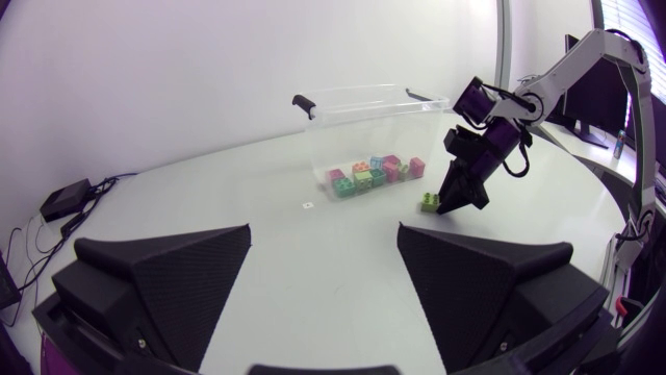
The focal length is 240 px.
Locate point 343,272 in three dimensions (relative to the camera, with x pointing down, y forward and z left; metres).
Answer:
(0.159, 0.341, -0.032)

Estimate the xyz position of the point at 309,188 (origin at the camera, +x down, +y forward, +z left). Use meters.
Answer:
(0.039, 0.510, 0.030)

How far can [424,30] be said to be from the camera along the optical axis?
0.678 m

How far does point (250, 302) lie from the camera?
287mm

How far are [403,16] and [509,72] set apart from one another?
0.557m

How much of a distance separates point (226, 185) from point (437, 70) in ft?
2.568

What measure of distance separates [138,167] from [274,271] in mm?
641

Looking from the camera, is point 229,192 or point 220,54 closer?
point 229,192

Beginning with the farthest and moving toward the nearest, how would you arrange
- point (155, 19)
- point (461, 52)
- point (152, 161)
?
point (461, 52), point (152, 161), point (155, 19)

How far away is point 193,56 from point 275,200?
1.606 feet

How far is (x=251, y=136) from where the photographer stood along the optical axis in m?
0.707

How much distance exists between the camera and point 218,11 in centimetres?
52.4

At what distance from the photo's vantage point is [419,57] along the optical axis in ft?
2.324

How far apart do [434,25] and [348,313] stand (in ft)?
2.952

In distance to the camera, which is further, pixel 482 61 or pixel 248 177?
pixel 482 61

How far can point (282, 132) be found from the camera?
2.389ft

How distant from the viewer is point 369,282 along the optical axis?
323 millimetres

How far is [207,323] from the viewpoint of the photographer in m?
0.062

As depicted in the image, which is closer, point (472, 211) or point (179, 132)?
point (472, 211)

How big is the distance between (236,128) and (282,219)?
37.7 centimetres

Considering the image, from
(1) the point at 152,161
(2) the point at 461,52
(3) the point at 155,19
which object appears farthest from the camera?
(2) the point at 461,52

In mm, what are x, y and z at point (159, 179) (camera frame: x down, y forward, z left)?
(30, 590, 494)

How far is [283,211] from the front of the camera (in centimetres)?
45.8
